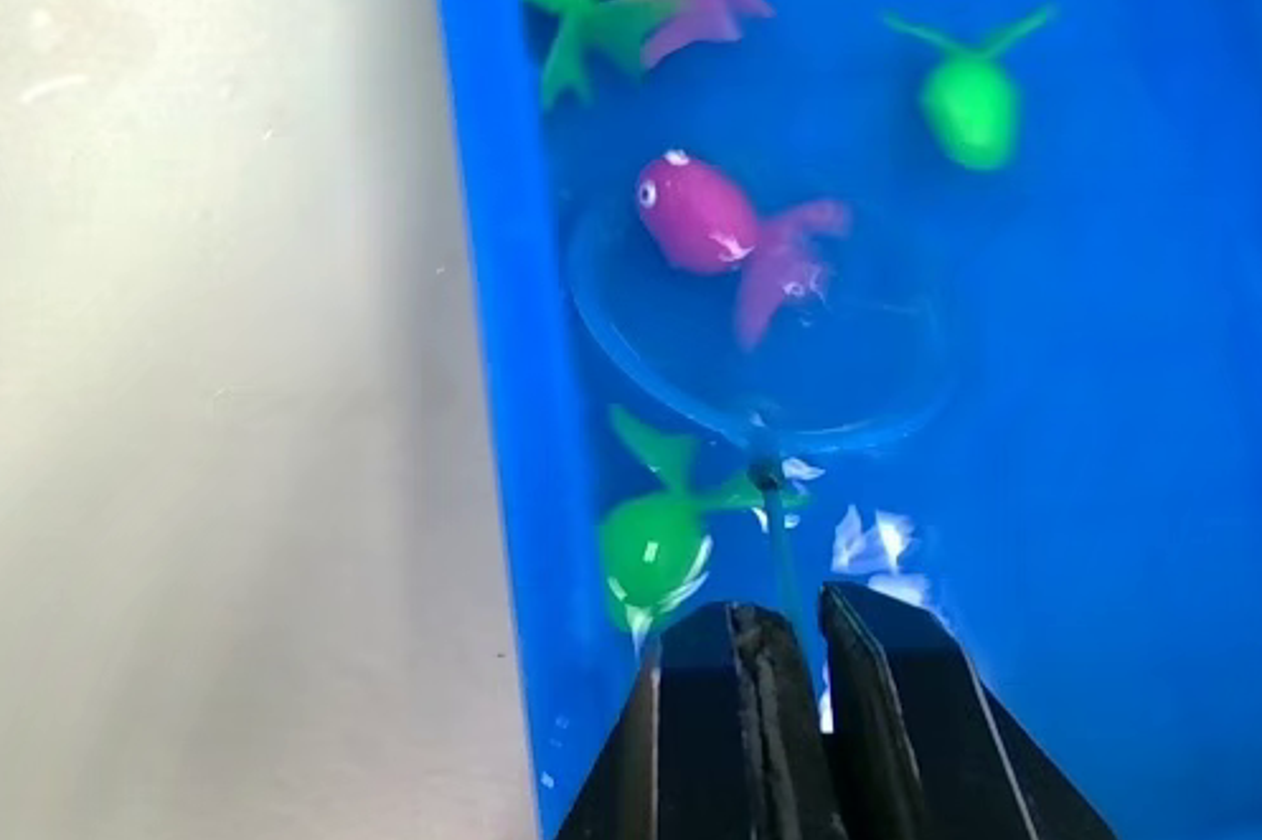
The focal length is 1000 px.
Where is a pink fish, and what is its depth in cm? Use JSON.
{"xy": [702, 222], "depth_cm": 17.0}
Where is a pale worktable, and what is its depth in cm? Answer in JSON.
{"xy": [222, 826], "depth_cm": 17.0}
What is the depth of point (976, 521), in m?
0.178
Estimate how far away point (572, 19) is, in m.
0.179
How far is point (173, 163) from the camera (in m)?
0.196
